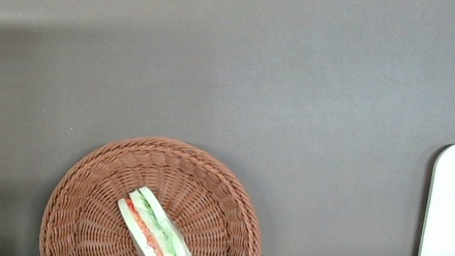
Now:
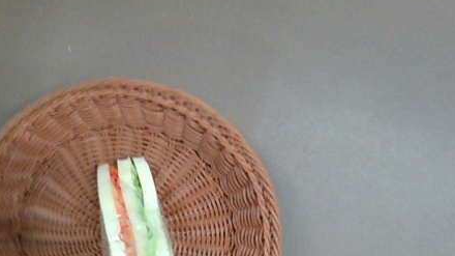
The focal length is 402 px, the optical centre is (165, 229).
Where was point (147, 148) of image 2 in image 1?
[146, 178]
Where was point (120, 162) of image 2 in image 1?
[131, 194]
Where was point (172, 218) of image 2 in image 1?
[178, 219]
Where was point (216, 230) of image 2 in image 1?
[211, 217]
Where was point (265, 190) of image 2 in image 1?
[232, 182]
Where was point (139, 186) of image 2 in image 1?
[148, 206]
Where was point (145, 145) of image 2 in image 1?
[144, 176]
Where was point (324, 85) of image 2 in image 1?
[251, 94]
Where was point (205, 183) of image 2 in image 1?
[192, 188]
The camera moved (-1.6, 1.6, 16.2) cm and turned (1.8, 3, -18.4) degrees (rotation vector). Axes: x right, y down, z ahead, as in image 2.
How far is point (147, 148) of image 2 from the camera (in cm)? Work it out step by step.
Same point in image 1: (146, 178)
Lens distortion: small
With the camera's turn undone = (146, 178) rotated by (-1.8, -3, 18.4) degrees = (140, 184)
Parallax in y = 184 − 148 = 36 px
Pixels from centre = 184 − 229 = -45 px
Depth = (focal length × move down − pixels from centre × move ahead) / parallax = (402 × 1.6 − (-45) × 16.2) / 36 = (643.2 − (-729)) / 36 = 1372.2 / 36 = 38.1 cm
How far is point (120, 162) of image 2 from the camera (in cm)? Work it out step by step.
Same point in image 1: (131, 194)
Lens distortion: small
With the camera's turn undone = (131, 194) rotated by (-1.8, -3, 18.4) degrees = (121, 194)
Parallax in y = 194 − 162 = 32 px
Pixels from centre = 194 − 229 = -35 px
Depth = (focal length × move down − pixels from centre × move ahead) / parallax = (402 × 1.6 − (-35) × 16.2) / 32 = (643.2 − (-567)) / 32 = 1210.2 / 32 = 37.8 cm
